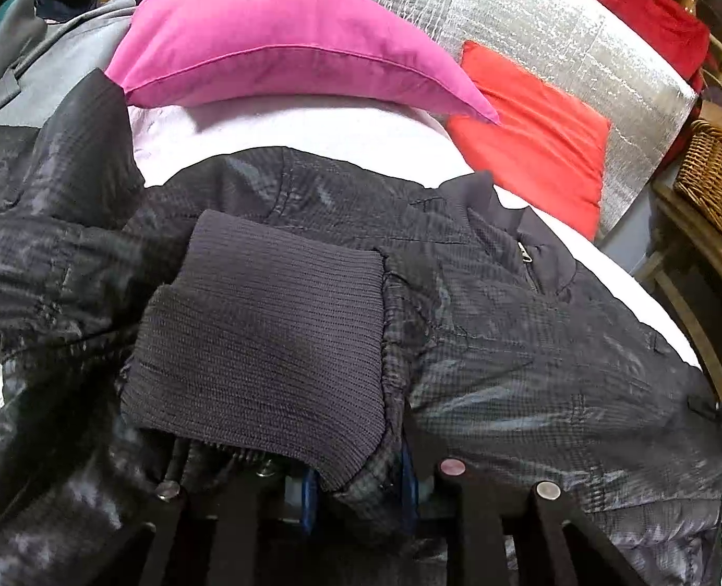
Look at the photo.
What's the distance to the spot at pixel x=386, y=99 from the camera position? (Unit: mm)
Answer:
I'd estimate 319 mm.
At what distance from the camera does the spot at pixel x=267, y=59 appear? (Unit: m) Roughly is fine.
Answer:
Its depth is about 0.21 m.
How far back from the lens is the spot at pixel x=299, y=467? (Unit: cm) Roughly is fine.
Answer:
Approximately 8 cm.
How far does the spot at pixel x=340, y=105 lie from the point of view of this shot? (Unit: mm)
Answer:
298 mm, roughly.
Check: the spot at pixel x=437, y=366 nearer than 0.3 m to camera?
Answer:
Yes
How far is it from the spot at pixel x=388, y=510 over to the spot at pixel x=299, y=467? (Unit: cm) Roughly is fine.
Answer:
I get 3 cm.
